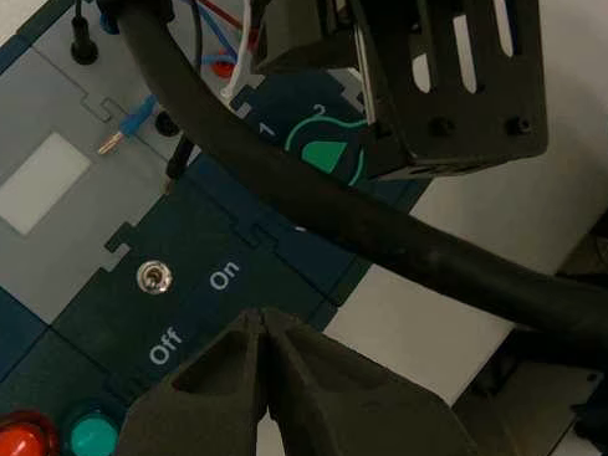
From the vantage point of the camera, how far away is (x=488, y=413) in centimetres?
60.9

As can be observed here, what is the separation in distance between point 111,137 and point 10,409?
0.138m

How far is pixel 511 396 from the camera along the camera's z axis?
60.6 centimetres

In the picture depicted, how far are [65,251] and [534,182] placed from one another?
0.359 meters

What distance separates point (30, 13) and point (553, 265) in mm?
423

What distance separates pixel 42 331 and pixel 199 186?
0.104 m

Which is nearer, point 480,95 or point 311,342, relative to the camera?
point 311,342

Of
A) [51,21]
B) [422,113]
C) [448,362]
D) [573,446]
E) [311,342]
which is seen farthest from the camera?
[573,446]

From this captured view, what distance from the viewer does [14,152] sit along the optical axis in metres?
0.244

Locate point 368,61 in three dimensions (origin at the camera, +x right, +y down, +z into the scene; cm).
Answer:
(1.5, -4.1, 13.6)

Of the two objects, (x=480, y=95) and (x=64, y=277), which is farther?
(x=64, y=277)

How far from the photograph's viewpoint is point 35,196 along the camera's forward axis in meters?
0.245

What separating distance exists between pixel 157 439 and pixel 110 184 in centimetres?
20.6

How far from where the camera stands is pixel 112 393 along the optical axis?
244 millimetres

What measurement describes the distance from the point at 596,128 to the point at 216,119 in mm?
483

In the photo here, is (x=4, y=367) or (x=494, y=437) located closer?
(x=4, y=367)

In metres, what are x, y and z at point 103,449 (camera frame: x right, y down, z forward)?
(-0.091, 0.101, 0.232)

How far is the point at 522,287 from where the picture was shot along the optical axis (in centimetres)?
6.8

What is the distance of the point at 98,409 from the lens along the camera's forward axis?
0.241 m

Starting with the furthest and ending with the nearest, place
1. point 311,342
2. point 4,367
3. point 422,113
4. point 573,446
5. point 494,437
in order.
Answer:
point 494,437 → point 573,446 → point 4,367 → point 422,113 → point 311,342

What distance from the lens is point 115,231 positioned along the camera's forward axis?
25.5 centimetres

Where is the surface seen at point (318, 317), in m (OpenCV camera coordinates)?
(0.007, 0.047, 0.285)

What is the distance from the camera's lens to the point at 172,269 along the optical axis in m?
0.262
